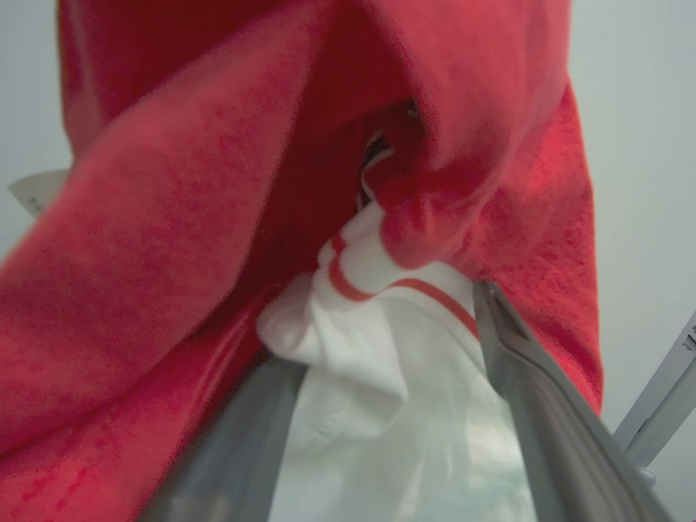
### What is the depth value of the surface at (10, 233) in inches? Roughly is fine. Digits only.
22

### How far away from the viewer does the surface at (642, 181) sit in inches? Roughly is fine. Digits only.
18

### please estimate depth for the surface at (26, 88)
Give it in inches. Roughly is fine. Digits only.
19

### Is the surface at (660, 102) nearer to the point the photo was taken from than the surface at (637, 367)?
Yes

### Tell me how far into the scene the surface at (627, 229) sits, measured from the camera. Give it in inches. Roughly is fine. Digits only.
19

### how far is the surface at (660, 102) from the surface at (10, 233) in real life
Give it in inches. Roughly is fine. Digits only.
37

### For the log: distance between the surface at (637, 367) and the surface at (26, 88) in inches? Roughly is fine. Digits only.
38

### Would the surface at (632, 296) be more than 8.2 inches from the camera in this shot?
Yes

